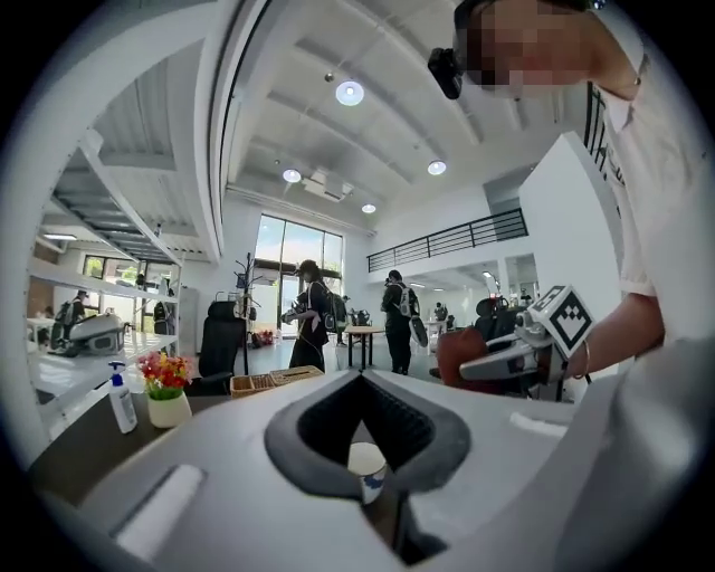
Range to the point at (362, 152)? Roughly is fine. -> 440cm.
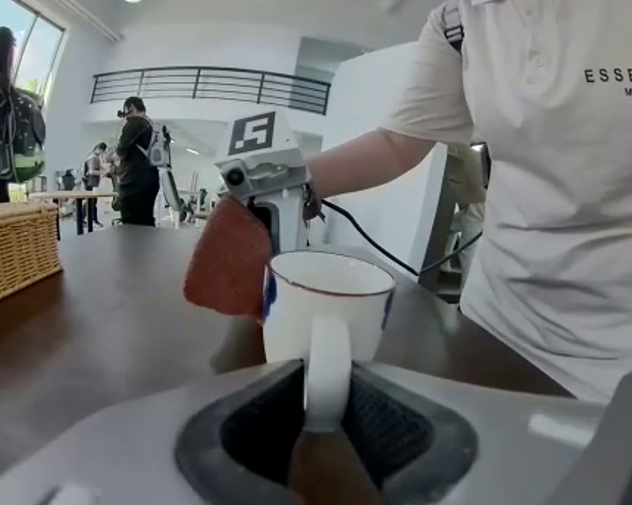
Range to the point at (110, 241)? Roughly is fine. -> 40cm.
